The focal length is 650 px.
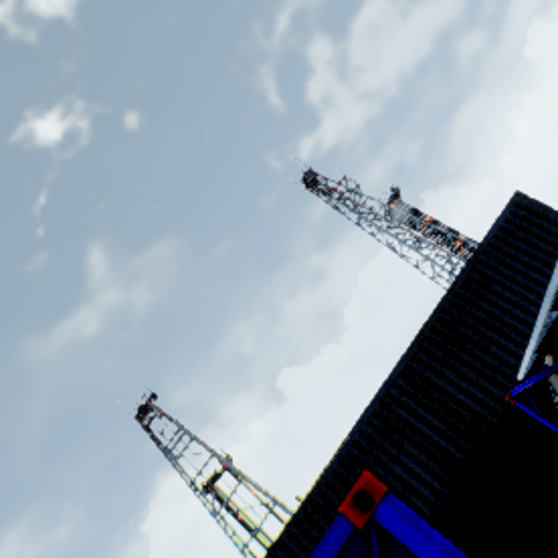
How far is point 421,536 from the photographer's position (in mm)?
3229

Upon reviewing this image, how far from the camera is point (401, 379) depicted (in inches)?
706

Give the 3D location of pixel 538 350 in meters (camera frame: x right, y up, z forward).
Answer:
(3.09, -0.73, 8.17)

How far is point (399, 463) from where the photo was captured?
17.3m

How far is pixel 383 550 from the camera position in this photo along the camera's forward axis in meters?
3.29

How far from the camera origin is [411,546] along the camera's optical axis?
3.22 metres

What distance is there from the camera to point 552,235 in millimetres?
18373

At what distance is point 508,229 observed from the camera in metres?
18.7

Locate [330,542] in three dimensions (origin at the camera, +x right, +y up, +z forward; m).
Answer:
(0.23, -1.16, 3.31)

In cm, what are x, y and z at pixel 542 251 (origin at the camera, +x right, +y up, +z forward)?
(722, 98, 1828)

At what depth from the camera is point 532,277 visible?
18102mm

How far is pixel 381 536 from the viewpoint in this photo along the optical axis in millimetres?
3314
